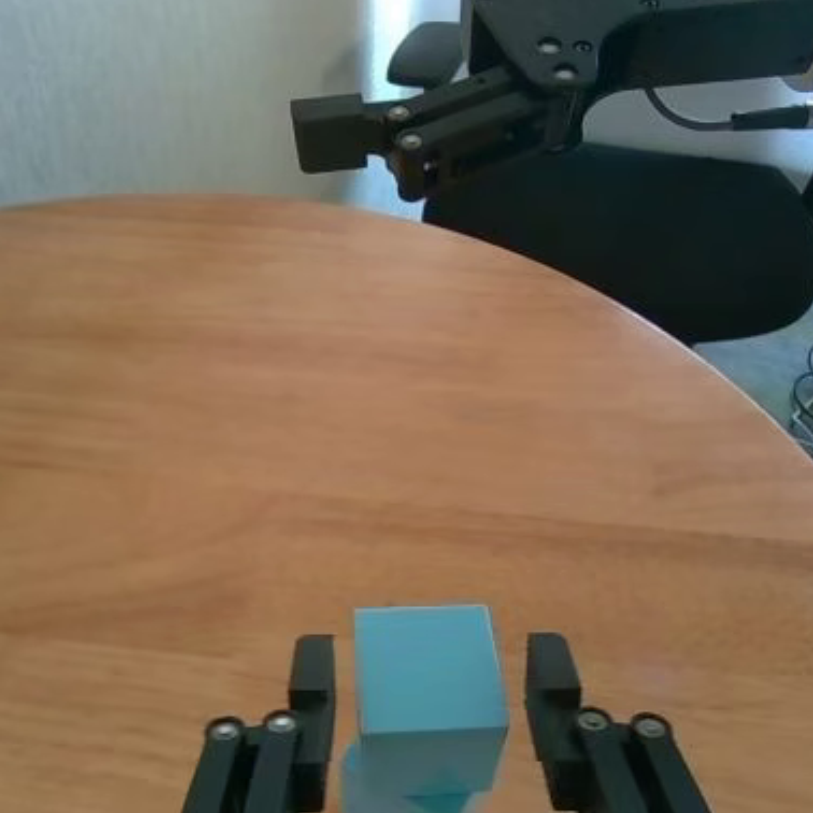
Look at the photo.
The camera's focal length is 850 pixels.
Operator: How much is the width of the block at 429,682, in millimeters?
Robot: 28 millimeters
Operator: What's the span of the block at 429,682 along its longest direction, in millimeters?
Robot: 42 millimeters
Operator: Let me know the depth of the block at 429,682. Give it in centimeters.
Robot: 16.7 centimeters
